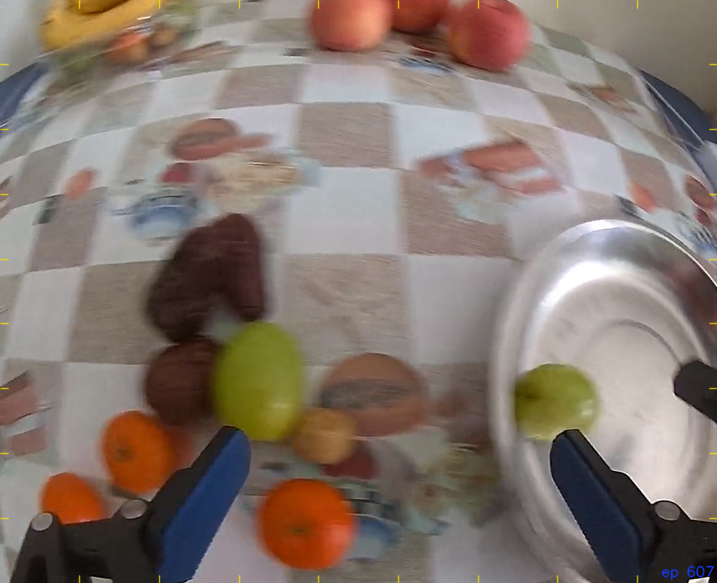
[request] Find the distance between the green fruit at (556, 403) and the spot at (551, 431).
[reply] 1.5 cm
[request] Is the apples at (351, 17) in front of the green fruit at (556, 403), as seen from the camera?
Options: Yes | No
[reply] No
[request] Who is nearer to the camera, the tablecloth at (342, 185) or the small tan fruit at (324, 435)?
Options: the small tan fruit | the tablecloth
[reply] the small tan fruit
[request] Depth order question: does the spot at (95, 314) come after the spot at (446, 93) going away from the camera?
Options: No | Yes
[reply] No
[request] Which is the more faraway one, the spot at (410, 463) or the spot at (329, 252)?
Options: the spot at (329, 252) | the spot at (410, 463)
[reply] the spot at (329, 252)
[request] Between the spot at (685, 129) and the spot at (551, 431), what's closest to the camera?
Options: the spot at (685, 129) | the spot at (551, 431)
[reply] the spot at (551, 431)
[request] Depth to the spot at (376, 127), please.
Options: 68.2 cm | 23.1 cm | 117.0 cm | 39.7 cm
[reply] 23.1 cm
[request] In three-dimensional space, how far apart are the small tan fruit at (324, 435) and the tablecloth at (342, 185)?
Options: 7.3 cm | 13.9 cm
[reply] 13.9 cm
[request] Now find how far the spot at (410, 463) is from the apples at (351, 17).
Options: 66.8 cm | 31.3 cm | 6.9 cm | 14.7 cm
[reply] 31.3 cm
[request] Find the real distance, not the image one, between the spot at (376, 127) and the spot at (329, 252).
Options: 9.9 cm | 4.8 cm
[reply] 9.9 cm
